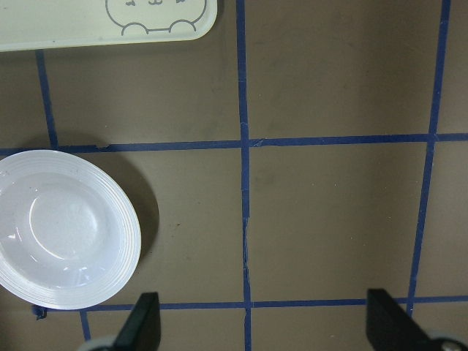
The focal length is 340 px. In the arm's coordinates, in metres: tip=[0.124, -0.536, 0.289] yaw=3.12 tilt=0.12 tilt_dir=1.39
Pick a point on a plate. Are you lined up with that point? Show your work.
Plate: at (70, 239)
Where the gripper would land: (249, 174)
Offset right in the picture ≈ -0.245 m
Offset up in the picture ≈ -0.089 m
Picture right, in the arm's axes = (cos(yaw), sin(yaw)) = (cos(3.12), sin(3.12)) = (-1.000, 0.022)
Picture up, in the arm's axes = (-sin(yaw), cos(yaw)) = (-0.022, -1.000)
Move = offset right · picture right + offset up · picture up = -0.245 · (-1.000, 0.022) + (-0.089) · (-0.022, -1.000) = (0.247, 0.084) m
New position = tip + move = (0.124, -0.536) + (0.247, 0.084) = (0.371, -0.452) m
Length of the move = √(0.247² + 0.084²) = 0.261 m
Lined up (within 0.02 m)? 0.261 ≥ 0.02, so no
